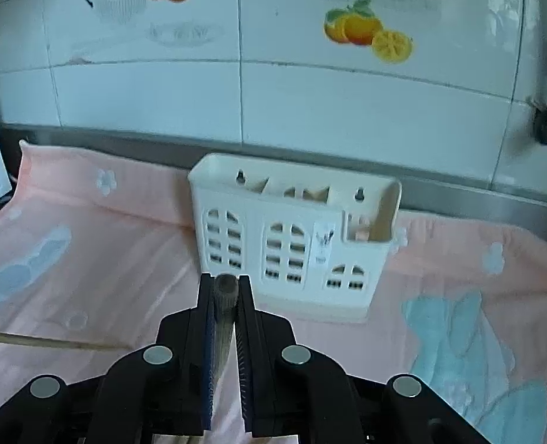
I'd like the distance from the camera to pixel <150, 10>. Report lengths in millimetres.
approximately 383 mm

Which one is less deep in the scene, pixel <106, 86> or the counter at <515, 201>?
the counter at <515, 201>

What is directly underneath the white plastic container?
A pink patterned cloth

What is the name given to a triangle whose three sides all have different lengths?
A triangle whose three sides all have different lengths is called a scalene triangle.

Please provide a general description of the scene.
A white plastic holder with several compartments and slotted sides stands on a pink cloth with pale blue patterns. Behind it is a wall of light tiles, one area of which bears a picture of orange and yellow fruit. The black parts of a gripper are visible at the bottom, and a thin, light-coloured rod-like object enters from the left.

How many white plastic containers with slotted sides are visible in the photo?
One container

